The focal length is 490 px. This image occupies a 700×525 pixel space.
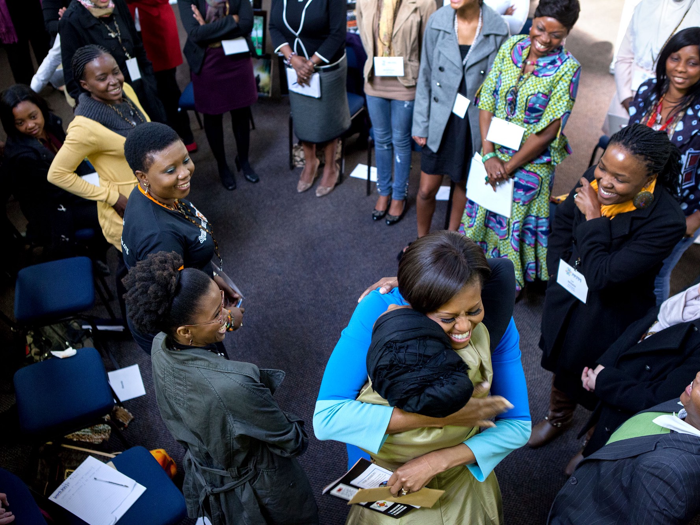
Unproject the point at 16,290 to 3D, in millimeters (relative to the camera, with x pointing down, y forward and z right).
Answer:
(153, 2721, -1816)

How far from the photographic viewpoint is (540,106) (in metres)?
2.63

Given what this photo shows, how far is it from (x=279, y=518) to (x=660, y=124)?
2.55 metres

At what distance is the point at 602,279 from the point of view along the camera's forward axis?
1.99m

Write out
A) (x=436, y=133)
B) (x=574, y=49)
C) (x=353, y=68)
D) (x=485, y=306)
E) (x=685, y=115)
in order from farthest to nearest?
1. (x=574, y=49)
2. (x=353, y=68)
3. (x=436, y=133)
4. (x=685, y=115)
5. (x=485, y=306)

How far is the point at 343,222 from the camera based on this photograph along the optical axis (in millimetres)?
4114

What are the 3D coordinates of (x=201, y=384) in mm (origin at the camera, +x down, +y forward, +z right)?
(363, 1481, -442)

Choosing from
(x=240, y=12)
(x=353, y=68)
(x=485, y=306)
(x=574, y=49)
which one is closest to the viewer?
(x=485, y=306)

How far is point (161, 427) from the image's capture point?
2.72 metres

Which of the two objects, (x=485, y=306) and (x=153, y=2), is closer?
(x=485, y=306)

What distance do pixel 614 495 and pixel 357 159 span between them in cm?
390

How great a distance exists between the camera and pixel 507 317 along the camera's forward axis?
4.75 ft

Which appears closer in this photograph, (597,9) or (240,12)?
(240,12)

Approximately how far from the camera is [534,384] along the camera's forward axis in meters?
2.88

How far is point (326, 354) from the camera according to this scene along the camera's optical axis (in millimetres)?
3088

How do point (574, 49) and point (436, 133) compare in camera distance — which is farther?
point (574, 49)

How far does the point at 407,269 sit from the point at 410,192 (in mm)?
3279

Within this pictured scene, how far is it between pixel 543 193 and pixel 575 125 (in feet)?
8.91

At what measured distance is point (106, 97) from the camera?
2622 millimetres

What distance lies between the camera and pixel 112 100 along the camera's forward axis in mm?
2657

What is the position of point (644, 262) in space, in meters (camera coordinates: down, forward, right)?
(0.00, 1.90, 1.14)

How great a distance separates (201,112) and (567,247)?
3102 millimetres

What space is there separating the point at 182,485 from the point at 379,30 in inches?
114
